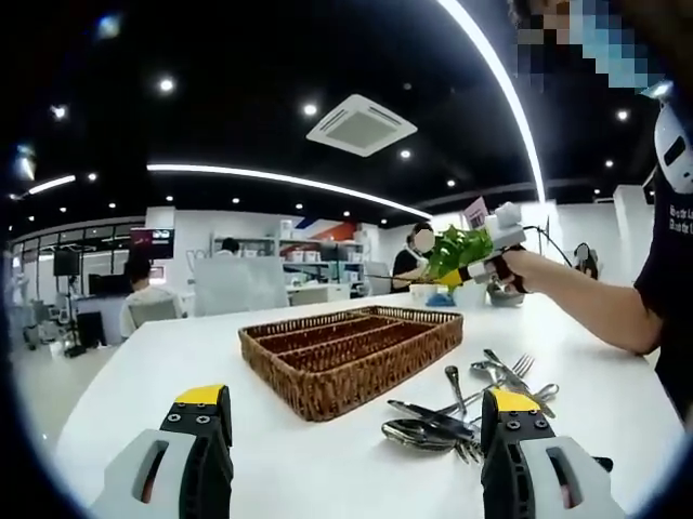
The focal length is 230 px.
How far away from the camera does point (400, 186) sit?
13.209 feet

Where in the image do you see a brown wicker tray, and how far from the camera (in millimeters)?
(352, 348), 310 millimeters

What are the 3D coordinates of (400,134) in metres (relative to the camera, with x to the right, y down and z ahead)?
(0.433, -1.592, 2.119)

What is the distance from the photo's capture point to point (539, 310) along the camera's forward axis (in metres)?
0.566

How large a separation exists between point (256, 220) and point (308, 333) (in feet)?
16.628

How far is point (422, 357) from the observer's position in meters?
0.289

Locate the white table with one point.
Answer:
[162, 389]

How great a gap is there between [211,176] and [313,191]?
6.800ft

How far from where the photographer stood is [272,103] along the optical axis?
168.3cm

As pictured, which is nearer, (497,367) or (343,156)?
(497,367)

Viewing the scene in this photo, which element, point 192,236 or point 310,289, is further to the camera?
point 192,236

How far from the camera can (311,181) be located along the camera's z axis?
11.956 feet

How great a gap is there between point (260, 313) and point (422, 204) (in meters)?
4.478

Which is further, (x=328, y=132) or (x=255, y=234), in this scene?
(x=255, y=234)

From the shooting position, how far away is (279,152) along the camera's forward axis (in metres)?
2.683

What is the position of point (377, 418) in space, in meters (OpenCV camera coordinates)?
(0.016, 0.129, 0.185)

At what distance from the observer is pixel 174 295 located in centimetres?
99.8

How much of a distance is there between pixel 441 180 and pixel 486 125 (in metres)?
1.661

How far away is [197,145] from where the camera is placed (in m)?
2.050
